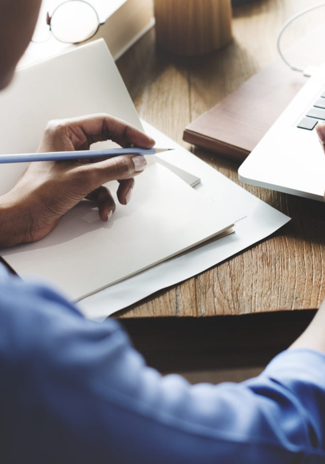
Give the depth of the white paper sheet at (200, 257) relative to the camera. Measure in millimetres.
It's about 603 mm away.
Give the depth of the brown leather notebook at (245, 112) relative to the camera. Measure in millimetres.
It's about 731 mm away.
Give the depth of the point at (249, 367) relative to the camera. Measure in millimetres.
It's about 674 mm away.
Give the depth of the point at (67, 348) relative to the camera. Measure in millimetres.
It's about 375 mm away.
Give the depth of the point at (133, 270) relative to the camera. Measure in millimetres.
It's about 587 mm away.
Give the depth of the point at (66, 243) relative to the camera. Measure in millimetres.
It's about 610 mm away.
